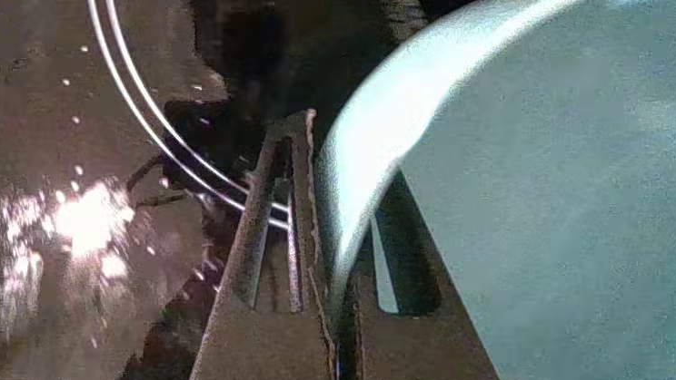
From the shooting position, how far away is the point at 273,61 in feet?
0.66

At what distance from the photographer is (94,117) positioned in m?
0.19

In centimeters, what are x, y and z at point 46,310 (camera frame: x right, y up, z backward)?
(-10.5, -4.4, -20.5)

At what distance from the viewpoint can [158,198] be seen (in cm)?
20.3

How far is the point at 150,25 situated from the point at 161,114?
1.19 inches

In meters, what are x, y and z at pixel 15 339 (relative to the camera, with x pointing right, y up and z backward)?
(-0.117, -0.055, -0.205)

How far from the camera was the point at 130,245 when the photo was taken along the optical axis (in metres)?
0.20

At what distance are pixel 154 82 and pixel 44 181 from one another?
0.169 feet

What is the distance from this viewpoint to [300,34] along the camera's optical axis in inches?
7.88

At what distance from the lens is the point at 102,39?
7.39 inches

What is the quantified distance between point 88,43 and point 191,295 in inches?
3.79

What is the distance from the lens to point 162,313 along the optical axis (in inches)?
8.39

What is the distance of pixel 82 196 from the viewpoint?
198 millimetres

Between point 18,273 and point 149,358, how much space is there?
0.06 m

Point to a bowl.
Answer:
[588,235]
